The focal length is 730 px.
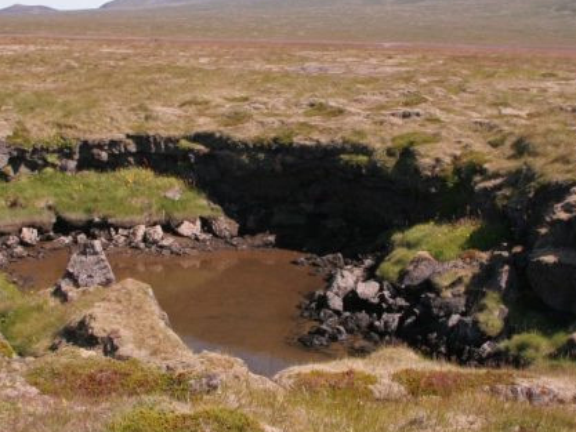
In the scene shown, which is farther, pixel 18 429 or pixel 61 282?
pixel 61 282

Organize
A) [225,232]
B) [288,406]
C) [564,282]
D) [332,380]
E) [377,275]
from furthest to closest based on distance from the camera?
[225,232], [377,275], [564,282], [332,380], [288,406]

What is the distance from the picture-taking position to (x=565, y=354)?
84.1ft

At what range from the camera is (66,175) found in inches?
1914

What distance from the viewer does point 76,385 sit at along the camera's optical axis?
16.4m

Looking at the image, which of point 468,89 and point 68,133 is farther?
point 468,89

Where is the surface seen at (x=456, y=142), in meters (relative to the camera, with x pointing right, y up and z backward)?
(10.27, 4.47, -44.84)

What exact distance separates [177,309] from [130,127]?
63.2 ft

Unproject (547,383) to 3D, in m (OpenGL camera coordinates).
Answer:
(7.10, -4.57, -20.14)

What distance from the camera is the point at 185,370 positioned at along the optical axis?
17.5 m

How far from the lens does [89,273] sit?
103 feet

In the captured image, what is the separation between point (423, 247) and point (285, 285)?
801 cm

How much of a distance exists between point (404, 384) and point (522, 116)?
36.3 metres

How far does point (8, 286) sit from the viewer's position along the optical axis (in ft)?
117

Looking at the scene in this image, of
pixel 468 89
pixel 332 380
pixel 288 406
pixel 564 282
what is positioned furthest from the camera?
pixel 468 89

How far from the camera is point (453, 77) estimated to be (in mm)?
75213

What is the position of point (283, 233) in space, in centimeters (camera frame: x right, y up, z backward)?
(-28, -116, -4753)

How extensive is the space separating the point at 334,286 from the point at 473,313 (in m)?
7.92

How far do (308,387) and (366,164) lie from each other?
27.5m

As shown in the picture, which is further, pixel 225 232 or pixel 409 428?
pixel 225 232

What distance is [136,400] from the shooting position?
14862 mm

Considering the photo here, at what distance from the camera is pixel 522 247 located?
109 feet

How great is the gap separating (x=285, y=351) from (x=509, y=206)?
1336 centimetres
